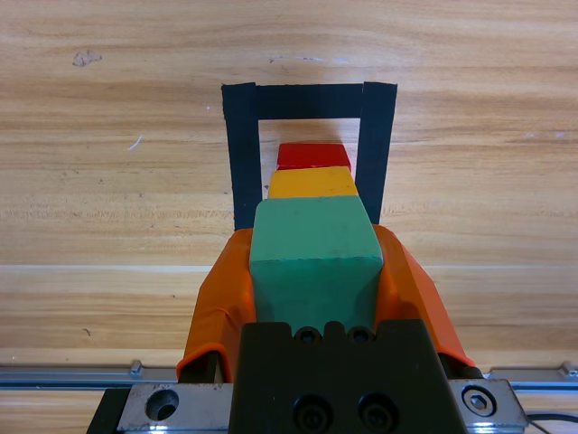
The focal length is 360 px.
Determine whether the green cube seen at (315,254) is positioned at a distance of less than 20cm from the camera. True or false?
True

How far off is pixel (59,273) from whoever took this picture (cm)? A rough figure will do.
28cm

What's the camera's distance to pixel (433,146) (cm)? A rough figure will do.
22cm

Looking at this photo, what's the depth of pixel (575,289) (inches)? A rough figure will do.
11in

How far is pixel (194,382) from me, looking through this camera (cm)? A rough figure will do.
8cm

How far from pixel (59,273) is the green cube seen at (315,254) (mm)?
253mm

